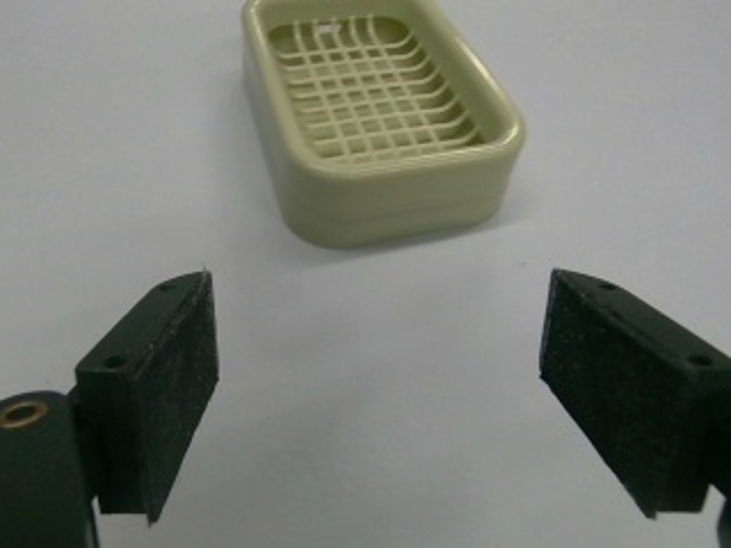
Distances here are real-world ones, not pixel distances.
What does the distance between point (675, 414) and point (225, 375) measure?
0.360ft

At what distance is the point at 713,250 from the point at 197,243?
7.45 inches

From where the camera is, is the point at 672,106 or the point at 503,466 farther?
the point at 672,106

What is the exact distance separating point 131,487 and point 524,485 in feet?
0.34

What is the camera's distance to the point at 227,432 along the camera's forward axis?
132 millimetres

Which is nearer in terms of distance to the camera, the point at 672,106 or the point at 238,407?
the point at 238,407

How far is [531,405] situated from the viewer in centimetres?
14.8

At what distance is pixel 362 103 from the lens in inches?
7.74

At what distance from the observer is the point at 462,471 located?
0.440 ft

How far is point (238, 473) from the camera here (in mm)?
127

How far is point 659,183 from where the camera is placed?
0.21 m

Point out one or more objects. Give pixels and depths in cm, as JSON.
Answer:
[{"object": "grid floor", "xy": [382, 122], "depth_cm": 19.1}]

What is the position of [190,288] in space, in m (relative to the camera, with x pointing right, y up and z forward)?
(-0.032, -0.003, 0.089)

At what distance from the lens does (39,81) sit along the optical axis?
0.21 m

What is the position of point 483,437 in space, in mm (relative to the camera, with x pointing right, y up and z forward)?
(32, -45, 140)

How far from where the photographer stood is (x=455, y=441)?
0.455 feet

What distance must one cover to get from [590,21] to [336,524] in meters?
0.30

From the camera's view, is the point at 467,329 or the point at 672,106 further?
the point at 672,106
